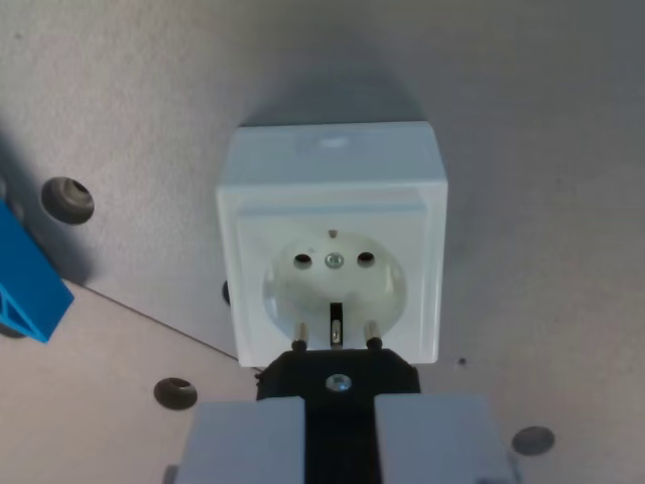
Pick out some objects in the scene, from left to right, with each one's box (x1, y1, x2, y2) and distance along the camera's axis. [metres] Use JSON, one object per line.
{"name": "blue plastic part", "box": [0, 201, 74, 343], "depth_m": 0.203}
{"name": "white power socket", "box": [217, 122, 447, 366], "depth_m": 0.159}

